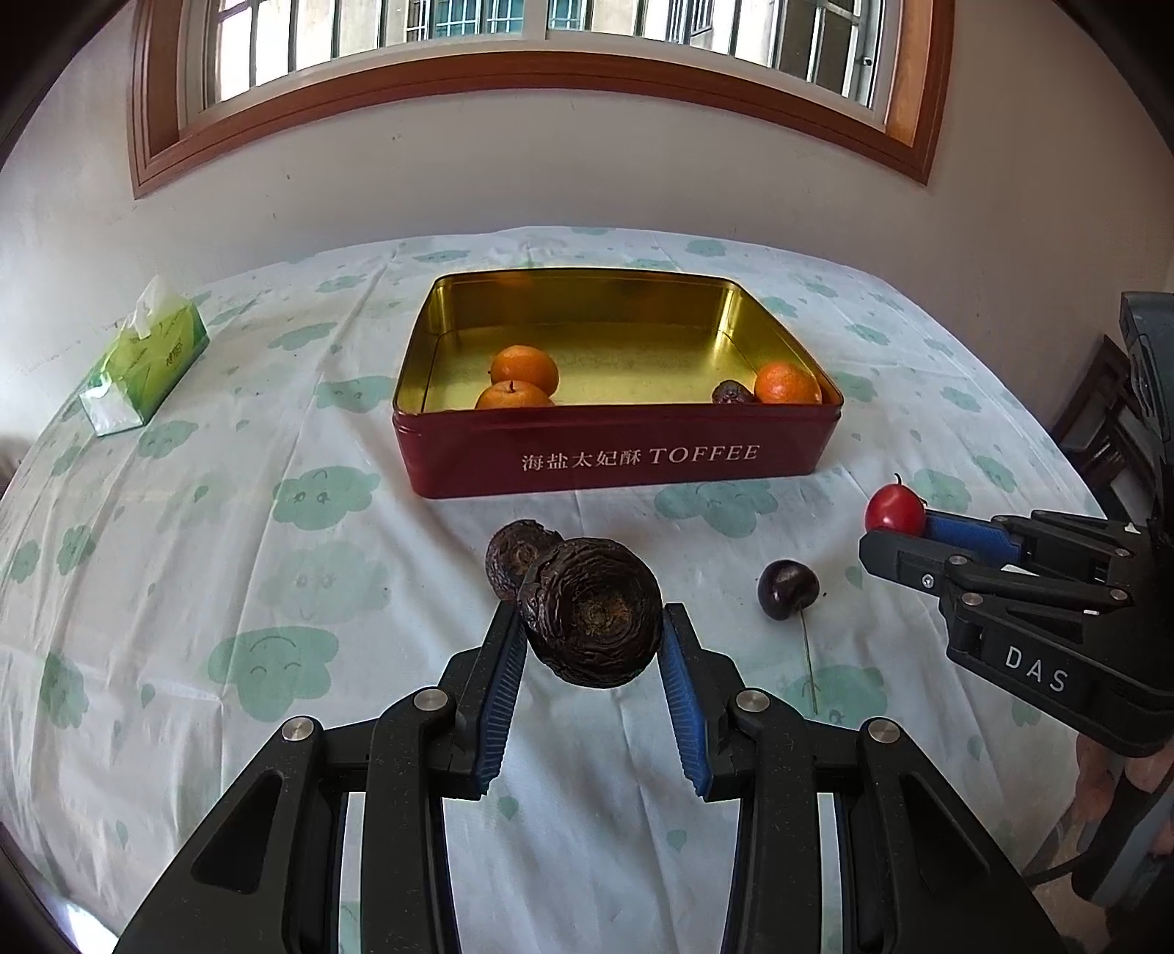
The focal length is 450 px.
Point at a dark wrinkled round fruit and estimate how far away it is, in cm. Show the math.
Location: (588, 597)
Opposite edges: (571, 540), (615, 686)
Span in pixels = √((615 - 571)² + (686 - 540)²) = 152 px
Real span ≈ 3.9 cm
Distance = focal length · real span / span in pixels = 450 · 3.9 / 152 = 11.5 cm
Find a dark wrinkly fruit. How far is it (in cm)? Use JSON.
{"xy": [789, 588], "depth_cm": 17.4}
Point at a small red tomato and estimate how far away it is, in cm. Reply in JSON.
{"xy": [894, 508], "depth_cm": 15.0}
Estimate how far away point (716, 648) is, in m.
0.17
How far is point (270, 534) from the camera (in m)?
0.19
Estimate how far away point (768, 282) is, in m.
0.48
